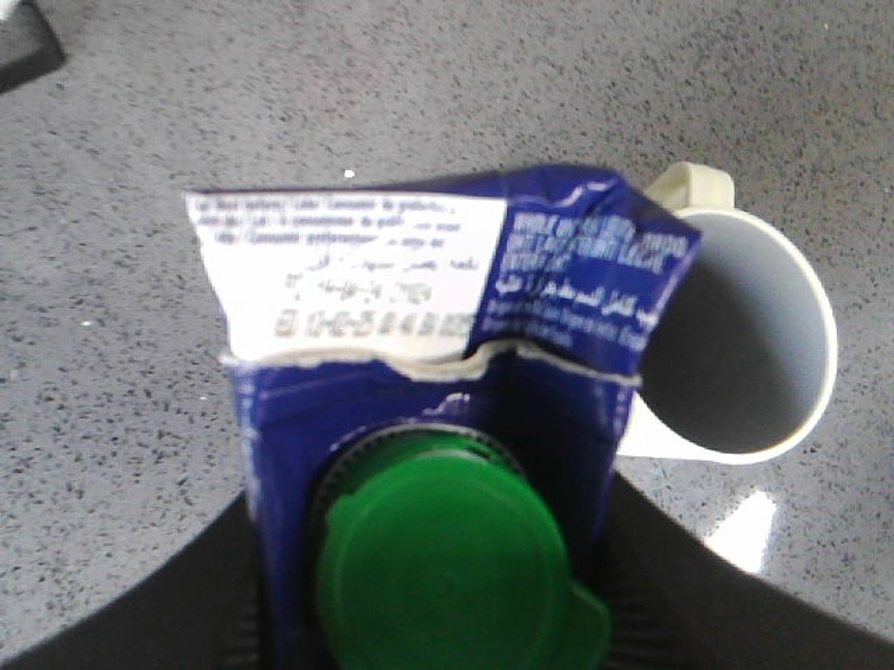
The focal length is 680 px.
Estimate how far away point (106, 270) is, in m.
0.282
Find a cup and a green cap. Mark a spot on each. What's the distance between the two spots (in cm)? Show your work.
Cup: at (741, 362), depth ~ 26.2 cm
Green cap: at (444, 572), depth ~ 7.7 cm
Offset across the image ~ 11.2 cm
Depth offset = 26.2 - 7.7 = 18.5 cm
Straight-line distance = sqrt(offset across the image**2 + depth offset**2) = sqrt(11.2**2 + 18.5**2) = 21.6 cm
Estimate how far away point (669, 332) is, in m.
0.300
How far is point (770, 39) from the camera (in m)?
0.379
